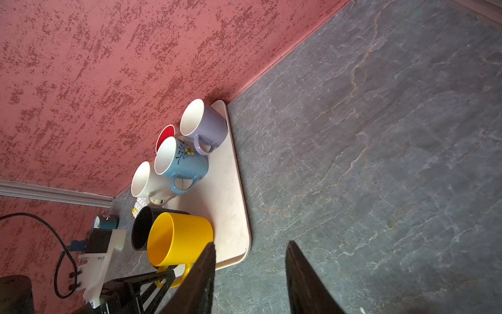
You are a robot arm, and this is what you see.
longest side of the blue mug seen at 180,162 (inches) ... 4.6
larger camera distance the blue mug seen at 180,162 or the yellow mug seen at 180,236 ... blue mug
